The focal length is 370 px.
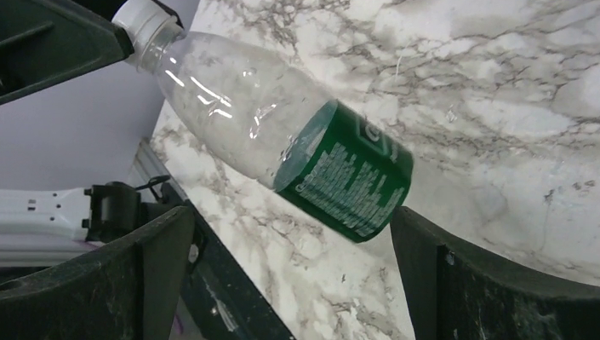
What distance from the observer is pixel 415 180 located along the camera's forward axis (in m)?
0.327

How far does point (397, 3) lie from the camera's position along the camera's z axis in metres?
0.374

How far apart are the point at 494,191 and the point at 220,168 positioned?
0.401m

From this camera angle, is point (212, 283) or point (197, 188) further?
point (197, 188)

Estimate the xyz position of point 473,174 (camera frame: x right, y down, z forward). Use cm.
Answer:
(13.9, 0.3, 29.1)

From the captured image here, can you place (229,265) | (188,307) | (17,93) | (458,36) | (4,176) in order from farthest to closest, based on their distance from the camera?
(4,176)
(188,307)
(229,265)
(458,36)
(17,93)

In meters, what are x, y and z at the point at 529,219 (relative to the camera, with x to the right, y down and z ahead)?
(0.163, 0.035, 0.257)

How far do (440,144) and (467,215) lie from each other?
6.4 centimetres

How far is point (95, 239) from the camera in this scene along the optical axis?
0.512 metres

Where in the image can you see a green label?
(343, 174)

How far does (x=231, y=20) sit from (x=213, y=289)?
17.20 inches

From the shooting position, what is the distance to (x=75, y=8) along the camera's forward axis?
0.531ft

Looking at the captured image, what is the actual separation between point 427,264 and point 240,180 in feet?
1.440

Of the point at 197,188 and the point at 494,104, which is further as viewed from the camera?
the point at 197,188

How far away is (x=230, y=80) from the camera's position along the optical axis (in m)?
0.165

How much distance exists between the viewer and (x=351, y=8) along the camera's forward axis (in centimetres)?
42.2

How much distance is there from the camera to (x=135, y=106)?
799mm

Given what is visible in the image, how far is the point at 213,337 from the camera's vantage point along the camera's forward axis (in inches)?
19.97
